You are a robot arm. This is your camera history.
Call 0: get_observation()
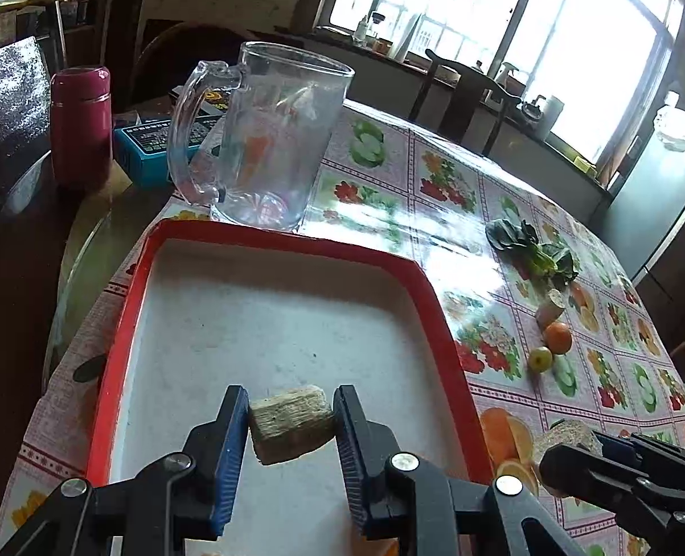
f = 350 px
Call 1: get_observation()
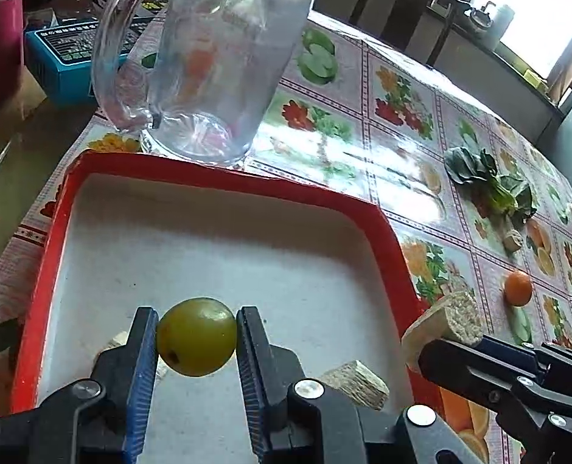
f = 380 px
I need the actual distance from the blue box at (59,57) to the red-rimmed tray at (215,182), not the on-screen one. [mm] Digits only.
157
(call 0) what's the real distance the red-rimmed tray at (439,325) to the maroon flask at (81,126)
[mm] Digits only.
364
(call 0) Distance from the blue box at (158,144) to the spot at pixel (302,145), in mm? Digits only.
148
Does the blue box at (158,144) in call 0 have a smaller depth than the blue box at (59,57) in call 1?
no
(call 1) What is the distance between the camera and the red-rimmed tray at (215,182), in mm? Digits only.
221
